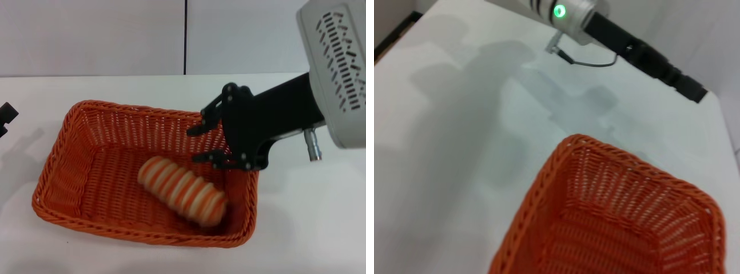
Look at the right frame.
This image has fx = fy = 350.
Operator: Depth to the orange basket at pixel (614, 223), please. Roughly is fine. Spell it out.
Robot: four hundred sixteen millimetres
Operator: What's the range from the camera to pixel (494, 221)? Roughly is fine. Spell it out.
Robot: three hundred eighty-two millimetres
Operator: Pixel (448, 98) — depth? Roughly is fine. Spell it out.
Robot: four hundred seventy-eight millimetres
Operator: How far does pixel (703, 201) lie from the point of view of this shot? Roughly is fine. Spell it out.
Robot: three hundred eighty-two millimetres
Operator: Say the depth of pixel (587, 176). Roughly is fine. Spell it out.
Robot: four hundred four millimetres
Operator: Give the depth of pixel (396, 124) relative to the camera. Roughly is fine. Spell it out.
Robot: four hundred twenty-two millimetres
